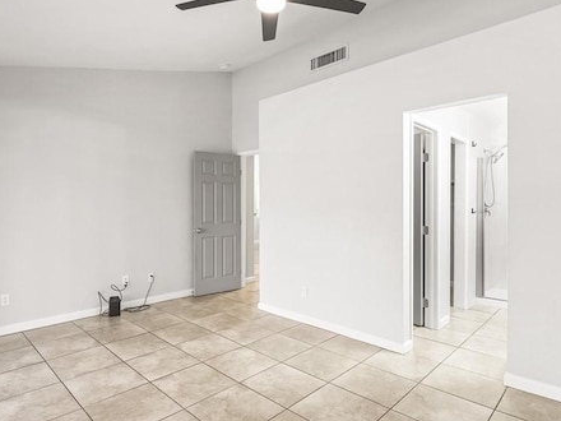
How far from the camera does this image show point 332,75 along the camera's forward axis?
4176 millimetres

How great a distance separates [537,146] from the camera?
2.62 m

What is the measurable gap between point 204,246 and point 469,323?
3623mm

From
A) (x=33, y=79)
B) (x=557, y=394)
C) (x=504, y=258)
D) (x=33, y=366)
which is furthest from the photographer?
(x=504, y=258)

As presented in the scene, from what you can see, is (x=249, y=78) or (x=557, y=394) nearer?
(x=557, y=394)

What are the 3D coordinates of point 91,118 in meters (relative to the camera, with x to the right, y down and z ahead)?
(-2.31, -1.14, 4.73)

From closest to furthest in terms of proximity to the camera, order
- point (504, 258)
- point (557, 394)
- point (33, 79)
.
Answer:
point (557, 394) → point (33, 79) → point (504, 258)

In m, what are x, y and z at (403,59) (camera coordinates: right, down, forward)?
(1.14, -1.39, 3.38)

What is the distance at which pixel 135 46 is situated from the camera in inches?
161

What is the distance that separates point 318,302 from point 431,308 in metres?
1.24

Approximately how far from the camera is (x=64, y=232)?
15.1ft

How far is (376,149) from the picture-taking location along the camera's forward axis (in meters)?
3.61

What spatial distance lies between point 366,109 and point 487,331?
2.70 meters

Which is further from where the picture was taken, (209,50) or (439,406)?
(209,50)

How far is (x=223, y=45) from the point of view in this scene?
4344 mm

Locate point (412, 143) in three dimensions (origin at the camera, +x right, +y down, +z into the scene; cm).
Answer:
(128, -64, 355)

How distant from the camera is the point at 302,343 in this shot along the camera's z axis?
376cm

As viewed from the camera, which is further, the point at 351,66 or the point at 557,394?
the point at 351,66

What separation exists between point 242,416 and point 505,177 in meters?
4.98

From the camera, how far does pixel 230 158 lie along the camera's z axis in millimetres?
5758

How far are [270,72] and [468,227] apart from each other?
3311 millimetres

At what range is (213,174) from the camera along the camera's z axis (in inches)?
222

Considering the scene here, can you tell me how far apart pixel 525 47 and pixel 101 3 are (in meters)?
3.30
